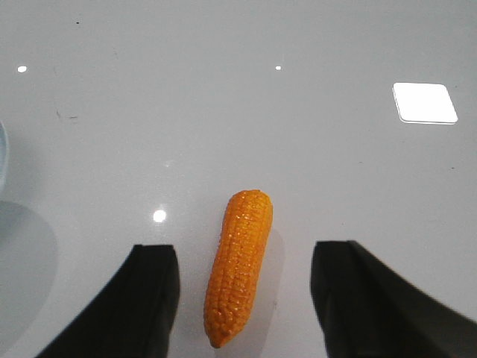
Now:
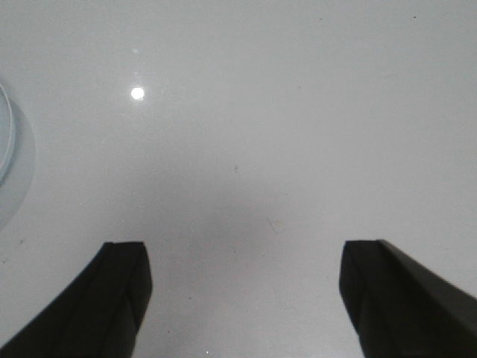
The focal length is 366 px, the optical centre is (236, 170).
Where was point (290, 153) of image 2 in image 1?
hidden
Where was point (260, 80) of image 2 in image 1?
[304, 214]
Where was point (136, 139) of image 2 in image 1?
hidden
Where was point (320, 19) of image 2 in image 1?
[362, 163]
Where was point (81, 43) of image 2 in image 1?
[138, 167]
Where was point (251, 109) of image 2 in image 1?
[295, 242]
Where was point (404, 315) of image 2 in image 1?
on the gripper
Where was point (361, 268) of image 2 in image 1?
on the gripper
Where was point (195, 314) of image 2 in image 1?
out of view
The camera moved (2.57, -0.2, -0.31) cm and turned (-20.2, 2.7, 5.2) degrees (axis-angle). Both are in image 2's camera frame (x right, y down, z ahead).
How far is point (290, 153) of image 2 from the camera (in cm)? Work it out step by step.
Match in image 1: hidden, so can't triangulate
Estimated depth ≈ 34.8 cm
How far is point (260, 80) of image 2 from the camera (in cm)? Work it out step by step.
Match in image 1: (304, 214)
Lens distortion: small
With the camera's turn undone = (304, 214) rotated by (20.2, -2.7, -5.2) degrees = (285, 78)
Parallax in x = 285 - 260 = 25 px
Pixels from centre = 285 - 236 = 49 px
Depth = (focal length · move right - pixels from centre · move ahead) / parallax = (366 · 2.57 - 49 · (-0.31)) / 25 = (940.62 - (-15.19)) / 25 = 955.81 / 25 = 38.2 cm
